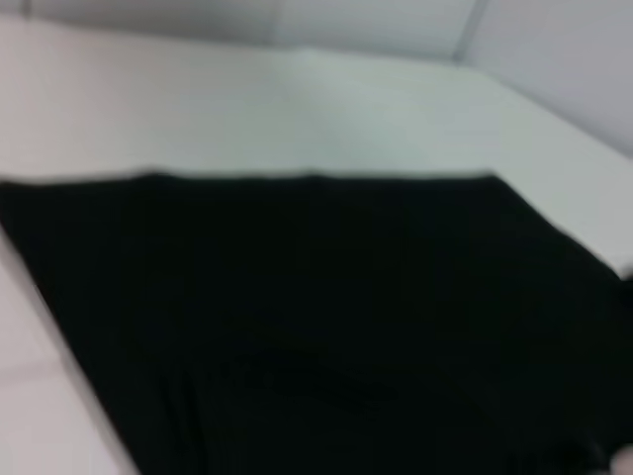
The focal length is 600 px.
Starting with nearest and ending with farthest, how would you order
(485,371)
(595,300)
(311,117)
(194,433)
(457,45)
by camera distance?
(194,433) < (485,371) < (595,300) < (311,117) < (457,45)

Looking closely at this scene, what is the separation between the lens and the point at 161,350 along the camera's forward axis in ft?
1.13

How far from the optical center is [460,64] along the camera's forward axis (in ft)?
3.68

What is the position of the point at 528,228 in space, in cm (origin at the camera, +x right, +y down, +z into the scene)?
(21.8, -1.2, 60.5)

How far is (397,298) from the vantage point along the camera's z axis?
1.466 feet

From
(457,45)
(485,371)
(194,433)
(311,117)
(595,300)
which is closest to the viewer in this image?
(194,433)

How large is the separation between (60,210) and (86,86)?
234 mm

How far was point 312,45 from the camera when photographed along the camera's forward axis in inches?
37.75

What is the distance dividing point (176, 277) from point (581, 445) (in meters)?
0.27

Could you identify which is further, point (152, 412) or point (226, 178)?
point (226, 178)

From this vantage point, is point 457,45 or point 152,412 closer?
point 152,412

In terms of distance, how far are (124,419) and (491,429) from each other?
209mm

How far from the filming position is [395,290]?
0.46m

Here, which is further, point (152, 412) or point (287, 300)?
point (287, 300)

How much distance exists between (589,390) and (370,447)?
0.18 m

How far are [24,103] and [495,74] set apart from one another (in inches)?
32.32

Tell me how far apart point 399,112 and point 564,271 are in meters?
0.34

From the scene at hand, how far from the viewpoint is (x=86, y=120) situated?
0.55m

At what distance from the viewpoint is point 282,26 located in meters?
0.91

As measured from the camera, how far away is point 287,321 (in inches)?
15.49

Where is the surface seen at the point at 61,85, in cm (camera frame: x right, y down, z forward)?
(-24.5, -15.3, 60.2)

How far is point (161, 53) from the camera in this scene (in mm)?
755

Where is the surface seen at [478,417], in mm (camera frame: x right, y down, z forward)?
(102, 107, 367)
